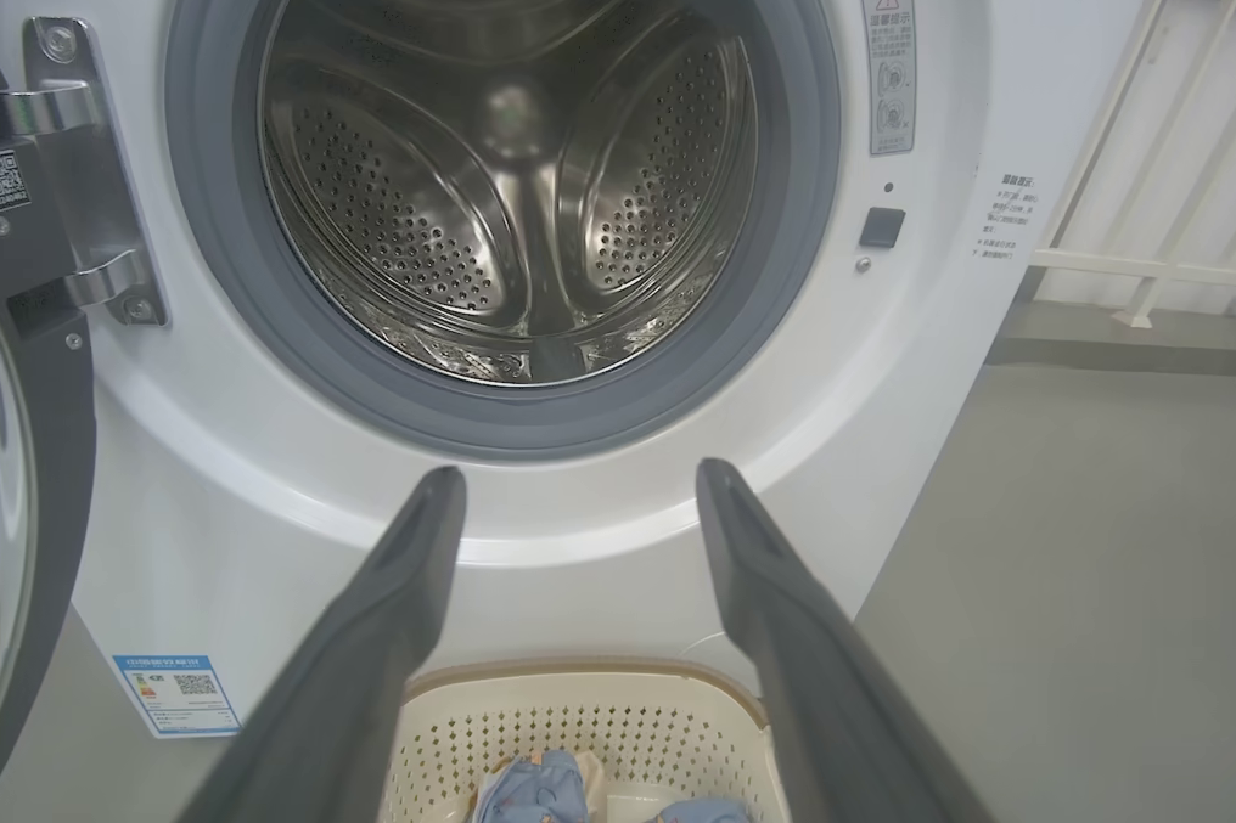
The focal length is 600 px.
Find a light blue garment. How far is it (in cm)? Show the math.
Location: (534, 794)
Edge pixels: (486, 786), (583, 786)
Apparent span = 583 − 486 = 97 px
Physical span ≈ 6.9 cm
Depth = focal length × physical span / apparent span = 600 × 6.9 / 97 = 42.7 cm
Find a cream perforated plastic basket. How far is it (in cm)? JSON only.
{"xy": [670, 723], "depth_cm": 48.9}
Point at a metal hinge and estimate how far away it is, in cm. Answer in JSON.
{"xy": [54, 113], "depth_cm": 23.9}
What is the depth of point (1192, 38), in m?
1.20
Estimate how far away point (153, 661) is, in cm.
42.7
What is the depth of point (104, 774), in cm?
47.7
